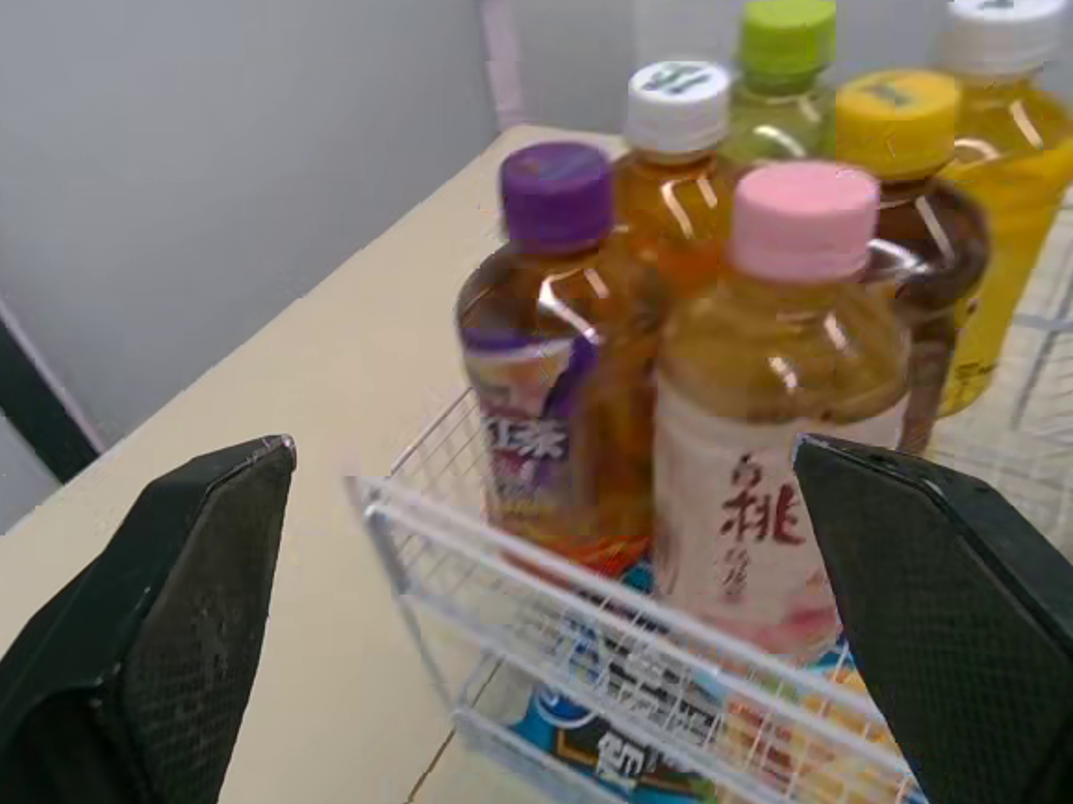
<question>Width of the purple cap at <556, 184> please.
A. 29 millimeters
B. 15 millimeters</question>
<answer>A</answer>
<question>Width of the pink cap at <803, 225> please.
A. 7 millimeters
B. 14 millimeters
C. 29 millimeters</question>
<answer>C</answer>
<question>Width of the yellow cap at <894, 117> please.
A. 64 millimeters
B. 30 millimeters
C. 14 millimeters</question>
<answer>B</answer>
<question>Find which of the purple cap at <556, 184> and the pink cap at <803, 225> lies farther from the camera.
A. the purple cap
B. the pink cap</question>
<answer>A</answer>
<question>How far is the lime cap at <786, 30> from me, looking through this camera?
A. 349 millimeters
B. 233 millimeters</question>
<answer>B</answer>
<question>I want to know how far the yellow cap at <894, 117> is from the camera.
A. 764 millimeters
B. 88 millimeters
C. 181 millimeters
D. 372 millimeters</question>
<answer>C</answer>
